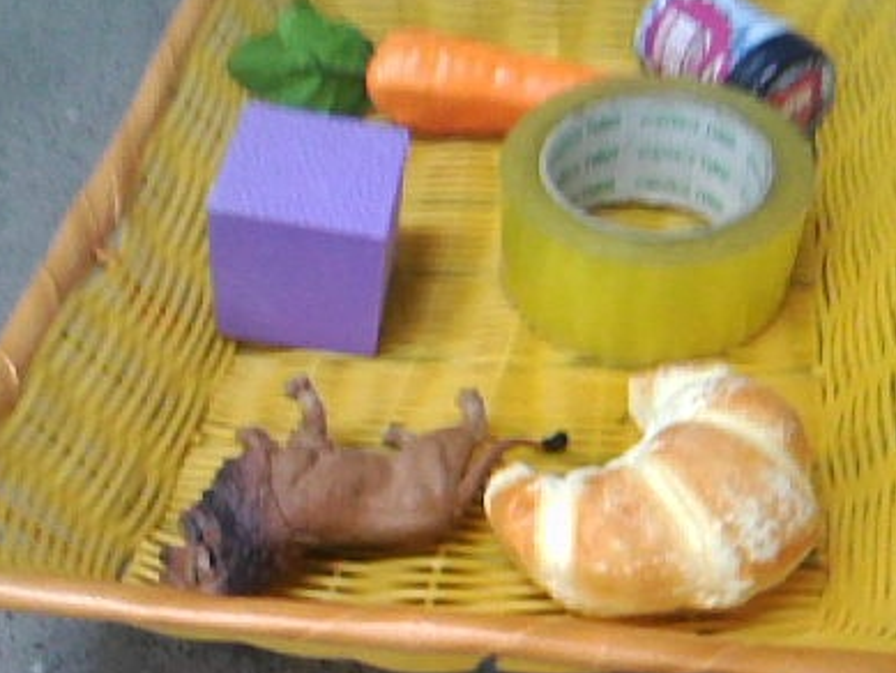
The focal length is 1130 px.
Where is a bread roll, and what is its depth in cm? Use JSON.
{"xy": [696, 519], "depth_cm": 30.4}
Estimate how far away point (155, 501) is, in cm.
36.6
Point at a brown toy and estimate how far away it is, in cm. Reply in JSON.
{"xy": [307, 494], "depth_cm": 33.3}
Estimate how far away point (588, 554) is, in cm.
30.7
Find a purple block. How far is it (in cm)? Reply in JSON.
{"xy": [307, 194], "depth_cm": 37.7}
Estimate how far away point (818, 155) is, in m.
0.467
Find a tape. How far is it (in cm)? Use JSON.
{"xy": [625, 293], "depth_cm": 38.1}
